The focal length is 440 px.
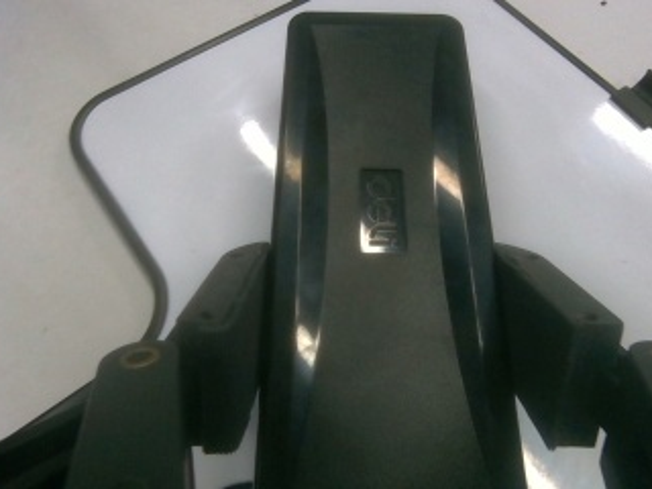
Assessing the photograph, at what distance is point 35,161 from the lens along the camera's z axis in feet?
0.463

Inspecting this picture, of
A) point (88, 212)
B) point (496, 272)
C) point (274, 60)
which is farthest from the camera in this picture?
point (274, 60)

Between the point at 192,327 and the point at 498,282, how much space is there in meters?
0.057

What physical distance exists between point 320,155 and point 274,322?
0.036 metres

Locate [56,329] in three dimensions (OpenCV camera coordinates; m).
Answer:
(-0.072, 0.023, 0.121)

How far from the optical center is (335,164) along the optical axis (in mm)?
92

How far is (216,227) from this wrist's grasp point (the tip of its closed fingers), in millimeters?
48

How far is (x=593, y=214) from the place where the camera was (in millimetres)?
134

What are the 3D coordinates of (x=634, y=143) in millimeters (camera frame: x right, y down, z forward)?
(105, -34, 146)

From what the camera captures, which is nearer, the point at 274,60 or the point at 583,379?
the point at 583,379

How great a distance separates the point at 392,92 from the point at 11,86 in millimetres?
135

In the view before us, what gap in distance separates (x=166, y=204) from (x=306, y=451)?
8.7cm

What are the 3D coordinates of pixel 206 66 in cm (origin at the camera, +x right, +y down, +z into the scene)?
(-4.1, -6.2, 15.4)

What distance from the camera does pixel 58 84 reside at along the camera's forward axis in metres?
0.154

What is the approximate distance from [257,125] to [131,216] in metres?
0.048

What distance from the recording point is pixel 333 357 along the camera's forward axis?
7.7cm

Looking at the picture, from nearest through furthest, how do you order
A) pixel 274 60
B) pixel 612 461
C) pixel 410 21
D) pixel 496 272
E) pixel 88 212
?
pixel 612 461, pixel 496 272, pixel 410 21, pixel 88 212, pixel 274 60

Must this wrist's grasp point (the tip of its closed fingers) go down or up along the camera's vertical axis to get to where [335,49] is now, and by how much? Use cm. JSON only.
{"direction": "up", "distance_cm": 5.2}

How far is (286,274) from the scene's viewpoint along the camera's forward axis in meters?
0.084

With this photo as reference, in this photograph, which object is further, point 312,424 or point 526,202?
point 526,202

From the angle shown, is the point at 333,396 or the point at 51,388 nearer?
the point at 333,396

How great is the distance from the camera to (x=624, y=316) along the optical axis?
0.122 metres

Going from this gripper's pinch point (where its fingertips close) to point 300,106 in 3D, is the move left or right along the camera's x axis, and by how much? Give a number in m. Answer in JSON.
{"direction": "left", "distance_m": 0.018}

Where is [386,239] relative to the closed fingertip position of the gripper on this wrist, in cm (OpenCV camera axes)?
(-0.1, -0.7, -2.7)

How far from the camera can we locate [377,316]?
8.0 cm

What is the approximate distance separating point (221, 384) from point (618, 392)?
0.057 metres

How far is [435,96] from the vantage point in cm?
9.9
